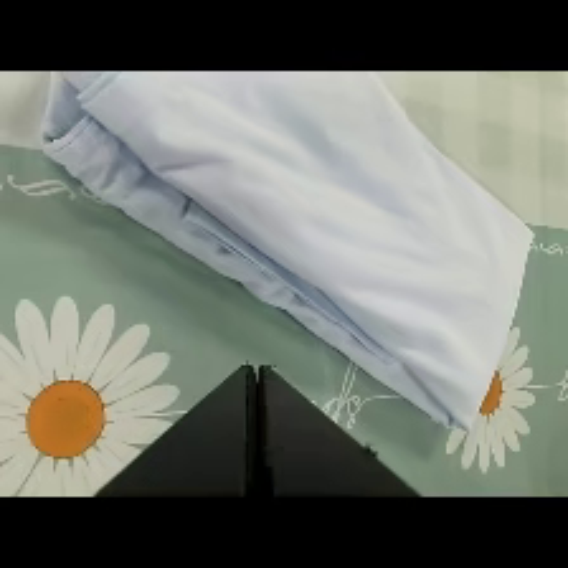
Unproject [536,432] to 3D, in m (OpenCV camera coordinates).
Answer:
(0.217, 0.111, 0.487)

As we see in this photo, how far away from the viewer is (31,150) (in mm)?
294

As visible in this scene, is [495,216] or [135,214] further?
[495,216]

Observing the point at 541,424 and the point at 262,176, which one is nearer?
the point at 262,176

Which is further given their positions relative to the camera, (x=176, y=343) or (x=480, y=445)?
(x=480, y=445)

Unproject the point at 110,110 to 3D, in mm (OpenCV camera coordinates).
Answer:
(-79, -94, 311)

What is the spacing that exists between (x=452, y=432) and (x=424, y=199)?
168 mm

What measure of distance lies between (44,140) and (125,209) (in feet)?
0.17

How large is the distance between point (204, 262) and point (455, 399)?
0.19m

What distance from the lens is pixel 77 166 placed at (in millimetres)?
303

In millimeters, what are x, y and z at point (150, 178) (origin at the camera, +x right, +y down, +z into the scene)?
(-61, -62, 327)

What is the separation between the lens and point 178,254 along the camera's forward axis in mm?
333

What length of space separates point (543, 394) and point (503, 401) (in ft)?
0.17

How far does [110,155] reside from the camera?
0.31m

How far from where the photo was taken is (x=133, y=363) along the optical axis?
1.035 feet

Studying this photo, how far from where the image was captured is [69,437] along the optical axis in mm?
296

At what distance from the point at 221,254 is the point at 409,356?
0.458 feet

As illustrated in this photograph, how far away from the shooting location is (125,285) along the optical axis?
315 millimetres

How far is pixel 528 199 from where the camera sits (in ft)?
1.63

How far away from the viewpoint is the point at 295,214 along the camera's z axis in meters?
0.35

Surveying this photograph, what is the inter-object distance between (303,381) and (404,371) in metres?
0.08
